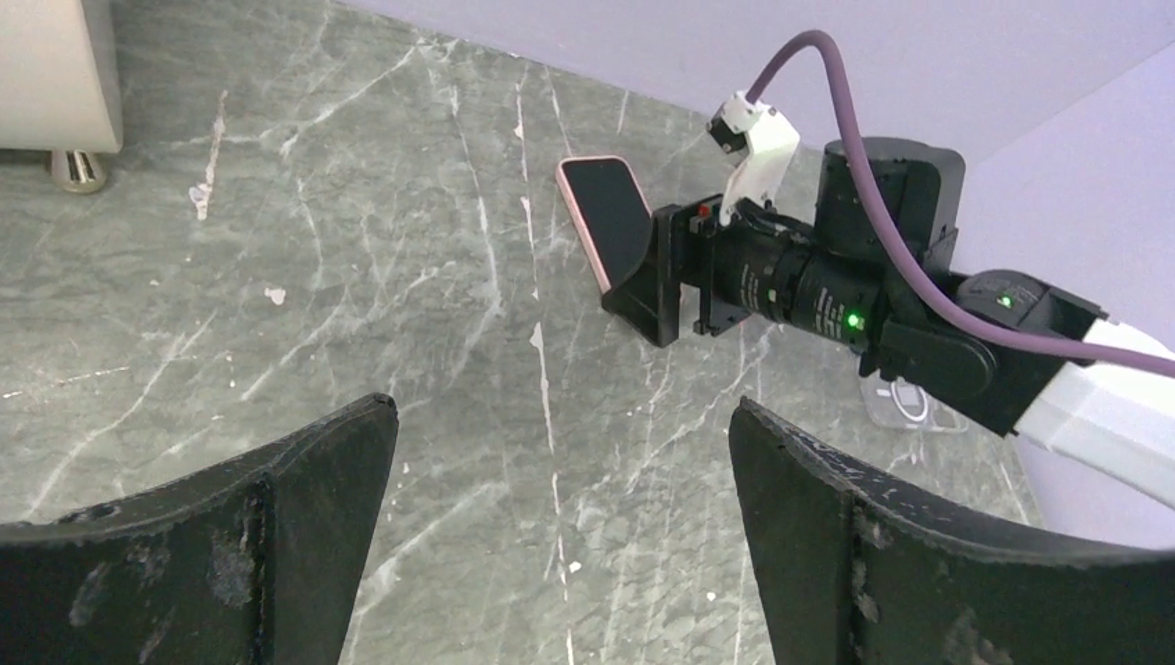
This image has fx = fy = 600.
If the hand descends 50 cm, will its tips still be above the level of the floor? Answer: No
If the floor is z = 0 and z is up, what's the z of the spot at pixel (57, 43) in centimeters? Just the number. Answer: 14.9
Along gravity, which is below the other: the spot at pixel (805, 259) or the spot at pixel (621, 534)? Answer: spot at pixel (621, 534)
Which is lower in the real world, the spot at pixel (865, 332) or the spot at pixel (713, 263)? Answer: spot at pixel (713, 263)
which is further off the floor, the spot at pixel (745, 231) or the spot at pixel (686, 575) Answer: spot at pixel (745, 231)
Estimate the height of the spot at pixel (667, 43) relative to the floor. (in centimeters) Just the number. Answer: 6.0
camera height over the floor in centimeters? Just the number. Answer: 38.1
